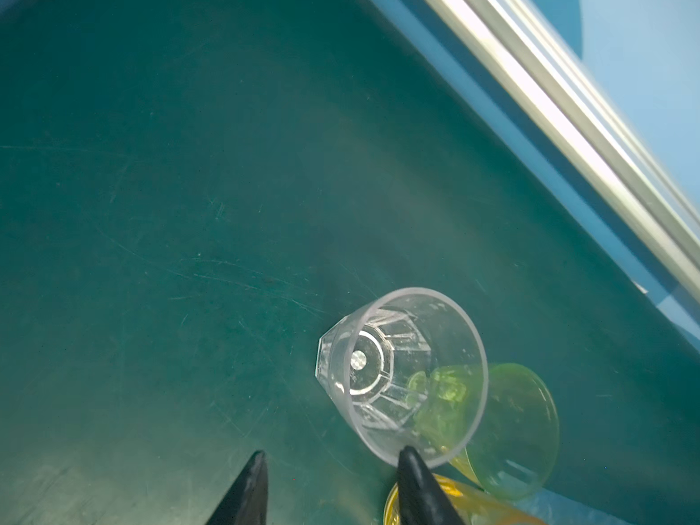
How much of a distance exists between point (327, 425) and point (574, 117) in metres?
0.272

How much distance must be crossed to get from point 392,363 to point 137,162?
0.228 m

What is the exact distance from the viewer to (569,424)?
29.6 centimetres

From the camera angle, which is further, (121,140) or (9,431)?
(121,140)

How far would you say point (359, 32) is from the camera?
29.3 centimetres

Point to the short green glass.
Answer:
(513, 430)

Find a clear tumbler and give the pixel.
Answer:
(401, 370)

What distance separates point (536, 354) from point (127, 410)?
1.125 feet

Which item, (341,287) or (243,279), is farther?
(341,287)

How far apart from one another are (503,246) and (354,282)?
0.165 m

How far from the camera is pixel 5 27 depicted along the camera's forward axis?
0.190m

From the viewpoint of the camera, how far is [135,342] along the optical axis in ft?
0.584

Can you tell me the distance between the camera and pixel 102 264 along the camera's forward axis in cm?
18.1

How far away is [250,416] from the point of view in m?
0.193

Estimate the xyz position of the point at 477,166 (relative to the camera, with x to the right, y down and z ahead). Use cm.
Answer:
(12.4, -8.6, 31.5)

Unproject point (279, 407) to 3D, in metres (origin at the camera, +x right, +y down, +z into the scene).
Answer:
(-0.050, 0.096, 0.202)

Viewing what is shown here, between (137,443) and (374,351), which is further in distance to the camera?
(374,351)

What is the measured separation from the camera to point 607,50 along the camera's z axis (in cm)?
24.3

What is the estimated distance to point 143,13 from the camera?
224 millimetres
